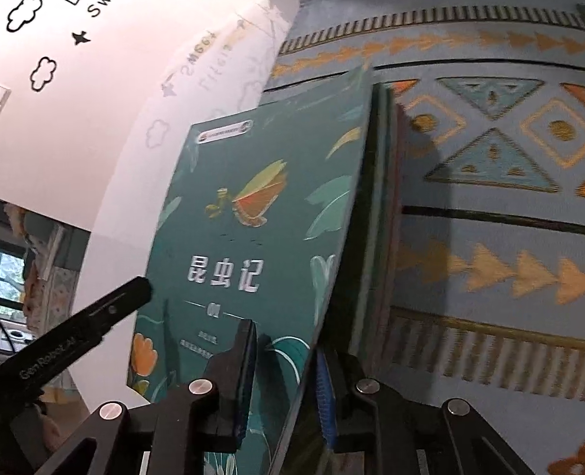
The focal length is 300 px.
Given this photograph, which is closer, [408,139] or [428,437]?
[428,437]

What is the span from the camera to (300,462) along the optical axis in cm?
11.1

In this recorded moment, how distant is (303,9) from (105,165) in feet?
4.047

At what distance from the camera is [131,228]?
385 millimetres

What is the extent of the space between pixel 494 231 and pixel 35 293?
2244 mm

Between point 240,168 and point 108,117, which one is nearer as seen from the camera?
point 240,168

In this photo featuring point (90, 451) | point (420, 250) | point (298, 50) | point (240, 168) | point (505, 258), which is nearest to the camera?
point (90, 451)

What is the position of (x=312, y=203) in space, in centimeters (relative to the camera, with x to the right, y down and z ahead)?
(0.9, -1.6, 13.5)

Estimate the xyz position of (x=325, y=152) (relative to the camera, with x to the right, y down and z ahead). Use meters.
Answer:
(0.016, -0.041, 0.140)

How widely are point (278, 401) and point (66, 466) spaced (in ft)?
0.273

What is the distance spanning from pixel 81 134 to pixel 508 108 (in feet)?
4.841

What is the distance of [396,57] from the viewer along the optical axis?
20.7 centimetres

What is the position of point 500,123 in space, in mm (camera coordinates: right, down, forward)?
(132, -74, 146)

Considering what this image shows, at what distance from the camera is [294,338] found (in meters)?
0.115

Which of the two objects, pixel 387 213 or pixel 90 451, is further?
pixel 387 213

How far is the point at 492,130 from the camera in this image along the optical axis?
14.8cm

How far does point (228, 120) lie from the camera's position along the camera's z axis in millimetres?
208

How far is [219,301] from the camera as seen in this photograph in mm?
154

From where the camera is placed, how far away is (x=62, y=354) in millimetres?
90

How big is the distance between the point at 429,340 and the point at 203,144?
0.203 meters

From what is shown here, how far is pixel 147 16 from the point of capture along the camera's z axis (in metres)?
1.153

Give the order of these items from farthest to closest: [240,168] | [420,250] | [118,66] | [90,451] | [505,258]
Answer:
1. [118,66]
2. [240,168]
3. [420,250]
4. [505,258]
5. [90,451]

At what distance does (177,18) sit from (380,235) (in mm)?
1862
